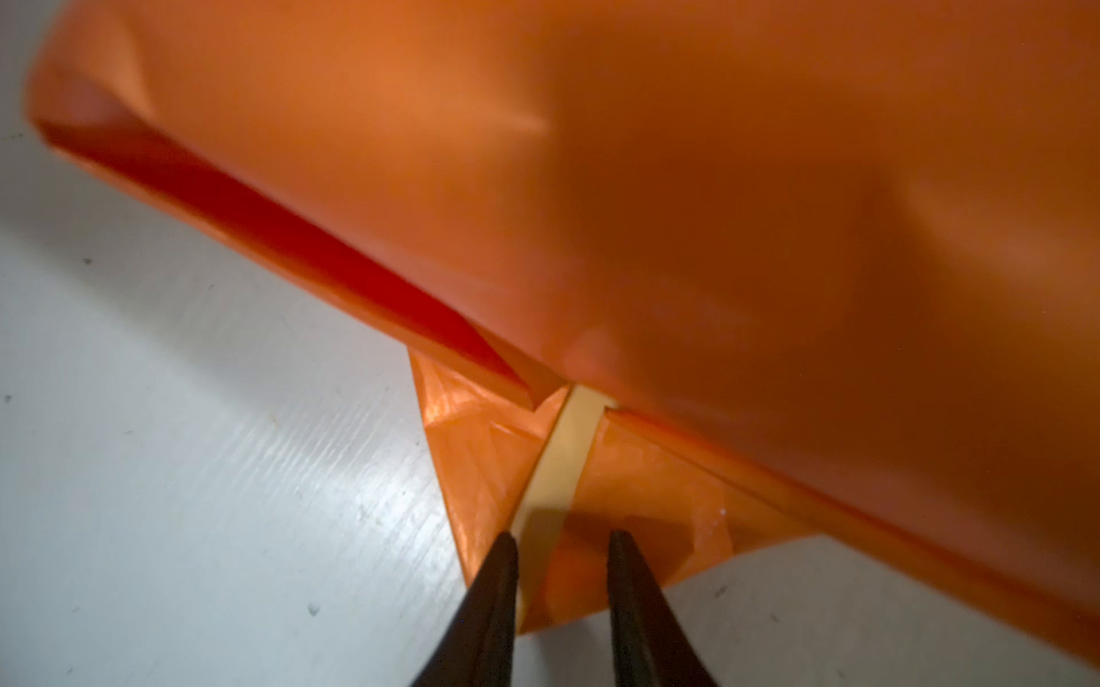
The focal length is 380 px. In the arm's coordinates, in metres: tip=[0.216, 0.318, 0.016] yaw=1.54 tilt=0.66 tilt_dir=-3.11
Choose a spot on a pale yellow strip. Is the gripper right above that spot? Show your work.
Pale yellow strip: pixel (561, 451)
Going straight down, the gripper lands at: (559, 549)
Error right in the picture: about 0.001 m
Error up in the picture: about 0.023 m
Picture right, in the arm's axes = (cos(yaw), sin(yaw)) = (cos(1.54), sin(1.54)) = (0.031, 1.000)
Picture up, in the arm's axes = (-sin(yaw), cos(yaw)) = (-1.000, 0.031)
Move = error right * picture right + error up * picture up = 0.001 * (0.031, 1.000) + 0.023 * (-1.000, 0.031) = (-0.023, 0.002) m
Target = tip + move = (0.216, 0.318) + (-0.023, 0.002) = (0.193, 0.320) m
Distance to move = sqrt((-0.023)^2 + 0.002^2) = 0.023 m
Lined up (within 0.02 m)? 0.023 >= 0.02, so no
